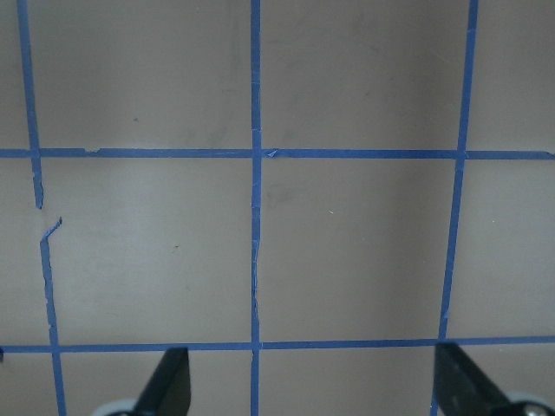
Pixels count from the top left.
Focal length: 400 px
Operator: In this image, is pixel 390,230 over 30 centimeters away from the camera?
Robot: yep
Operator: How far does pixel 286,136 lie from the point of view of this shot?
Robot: around 45.3 centimeters
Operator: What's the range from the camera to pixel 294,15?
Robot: around 42.9 centimeters
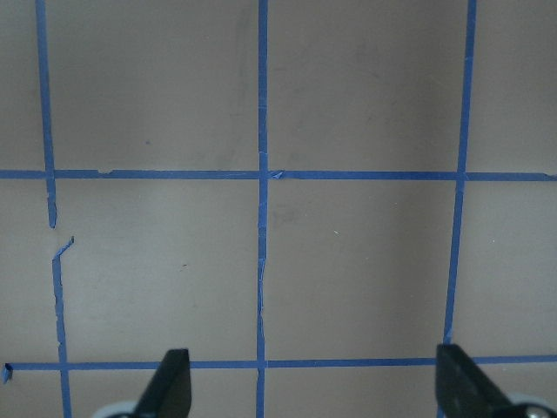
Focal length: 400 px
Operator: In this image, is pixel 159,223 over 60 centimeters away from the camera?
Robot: nope
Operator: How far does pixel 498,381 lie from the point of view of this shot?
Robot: around 52.6 centimeters
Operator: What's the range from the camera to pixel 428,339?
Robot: around 51.3 centimeters
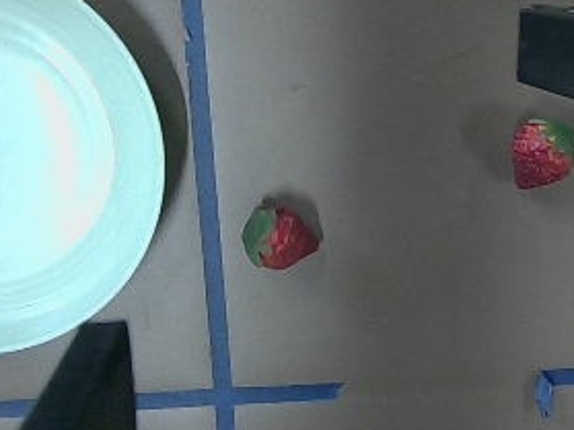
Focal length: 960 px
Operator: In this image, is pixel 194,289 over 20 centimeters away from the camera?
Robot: yep
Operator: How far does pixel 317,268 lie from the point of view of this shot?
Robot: around 49.9 centimeters
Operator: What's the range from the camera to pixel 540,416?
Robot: around 52.0 centimeters
